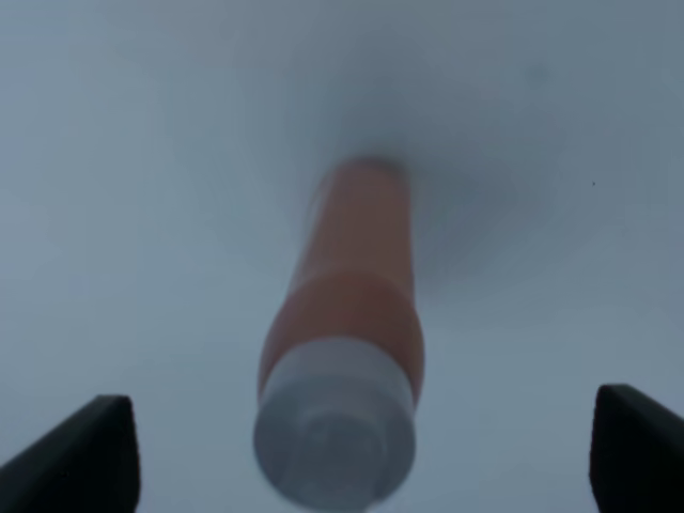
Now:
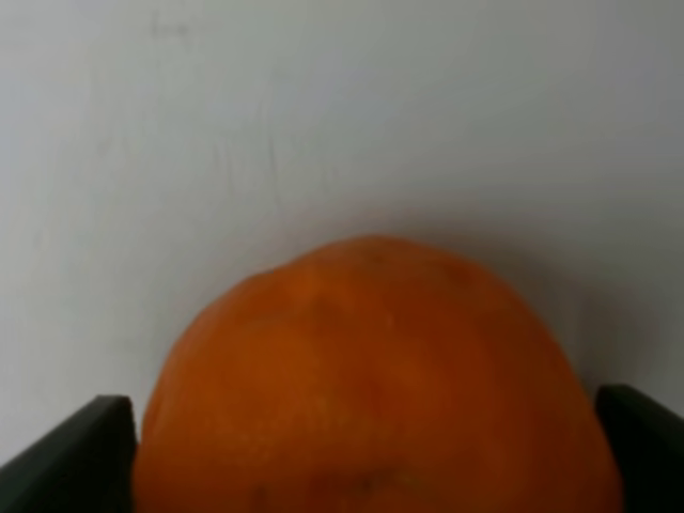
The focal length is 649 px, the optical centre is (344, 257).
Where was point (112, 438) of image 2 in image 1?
on the gripper
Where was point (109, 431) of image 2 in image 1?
on the gripper
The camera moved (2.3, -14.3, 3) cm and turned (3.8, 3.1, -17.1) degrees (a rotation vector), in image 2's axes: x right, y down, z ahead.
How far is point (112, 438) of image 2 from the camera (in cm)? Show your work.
Same point in image 1: it moves with the camera, so can't triangulate
Depth ≈ 11.6 cm
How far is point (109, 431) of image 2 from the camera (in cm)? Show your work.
Same point in image 1: it moves with the camera, so can't triangulate
Depth ≈ 11.5 cm
